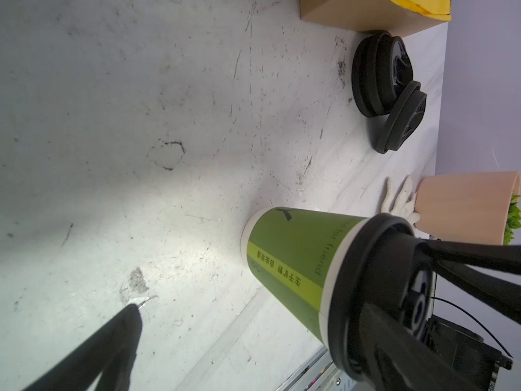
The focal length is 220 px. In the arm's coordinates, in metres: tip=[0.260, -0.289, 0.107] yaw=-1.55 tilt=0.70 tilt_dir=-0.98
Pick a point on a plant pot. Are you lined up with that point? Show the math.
Plant pot: pixel (465, 205)
Where the gripper would land if it went straight down: (181, 252)
Offset right in the image ≈ 0.431 m
Offset up in the image ≈ 0.000 m
Image right, in the arm's axes = (cos(yaw), sin(yaw)) = (cos(-1.55), sin(-1.55)) = (0.021, -1.000)
Image up, in the arm's axes = (-sin(yaw), cos(yaw)) = (1.000, 0.021)
Move = offset right × image right + offset up × image up = 0.431 × (0.021, -1.000) + 0.000 × (1.000, 0.021) = (0.009, -0.431) m
New position = tip + move = (0.260, -0.289) + (0.009, -0.431) = (0.269, -0.720) m
Length of the move = √(0.009² + (-0.431)²) = 0.431 m
Lined up (within 0.02 m)? 0.431 ≥ 0.02, so no
